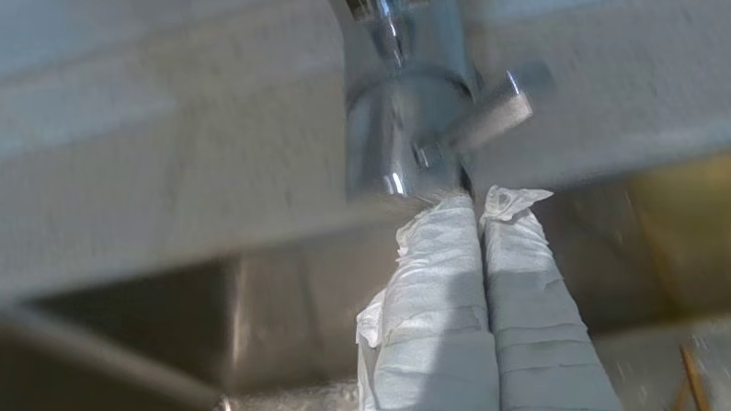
What's the depth to the spot at pixel (424, 31)?
Answer:
21.7 cm
please estimate depth for the spot at pixel (47, 37)
Answer:
33.0 cm
How far into the scene is the spot at pixel (359, 105), counting from the camera?
Answer:
22.0 cm
